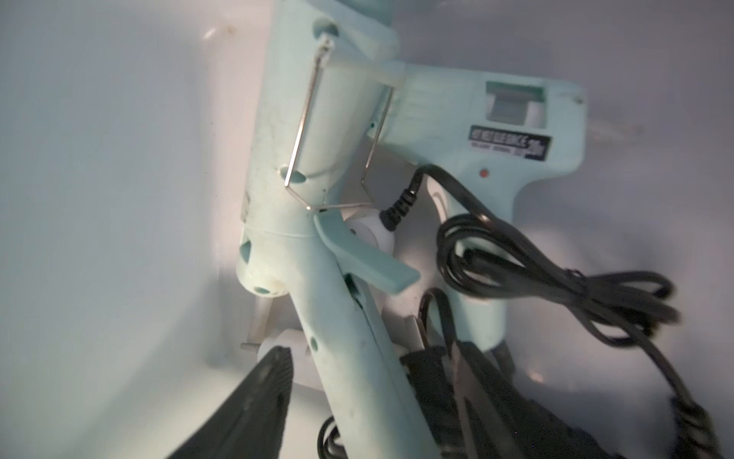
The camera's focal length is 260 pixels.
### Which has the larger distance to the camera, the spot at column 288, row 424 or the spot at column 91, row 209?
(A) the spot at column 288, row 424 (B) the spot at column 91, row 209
A

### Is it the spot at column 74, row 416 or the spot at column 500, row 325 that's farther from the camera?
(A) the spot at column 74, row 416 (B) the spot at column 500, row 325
A

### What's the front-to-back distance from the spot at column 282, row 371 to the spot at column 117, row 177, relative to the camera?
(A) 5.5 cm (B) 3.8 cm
A

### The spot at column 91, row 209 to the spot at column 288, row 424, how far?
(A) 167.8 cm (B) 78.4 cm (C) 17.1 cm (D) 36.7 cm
C

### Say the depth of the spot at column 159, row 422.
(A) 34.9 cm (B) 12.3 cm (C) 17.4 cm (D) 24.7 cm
C

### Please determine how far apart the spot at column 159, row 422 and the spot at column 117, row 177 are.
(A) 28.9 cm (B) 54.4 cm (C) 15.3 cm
C

